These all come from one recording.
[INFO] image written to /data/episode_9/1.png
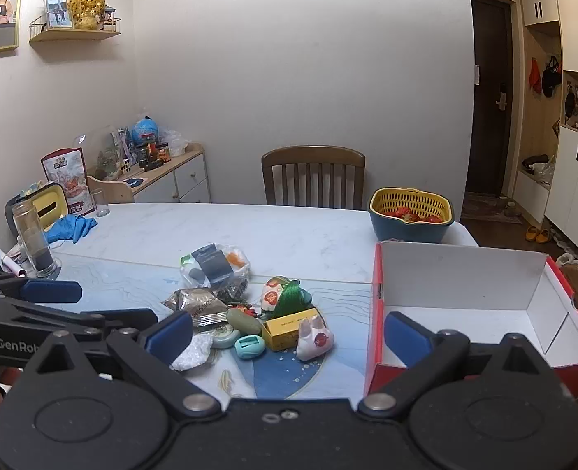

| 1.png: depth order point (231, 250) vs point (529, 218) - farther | point (529, 218) |
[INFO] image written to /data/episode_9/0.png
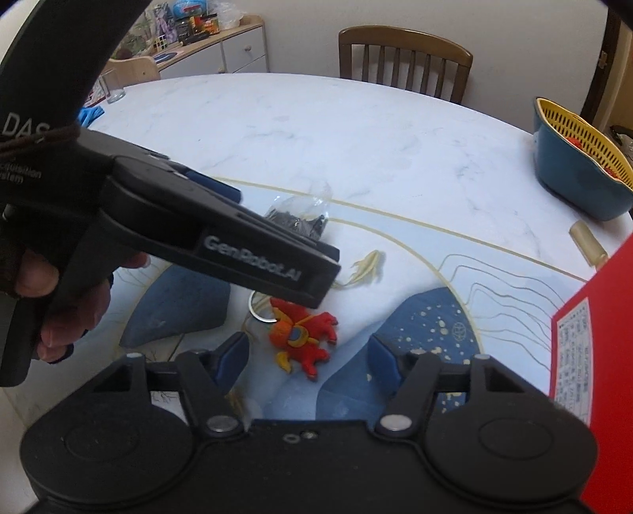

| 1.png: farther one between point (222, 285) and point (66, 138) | point (66, 138) |
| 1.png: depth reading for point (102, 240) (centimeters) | 70.3 |
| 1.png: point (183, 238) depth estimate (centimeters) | 68.7 |
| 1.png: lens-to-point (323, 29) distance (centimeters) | 110.8 |
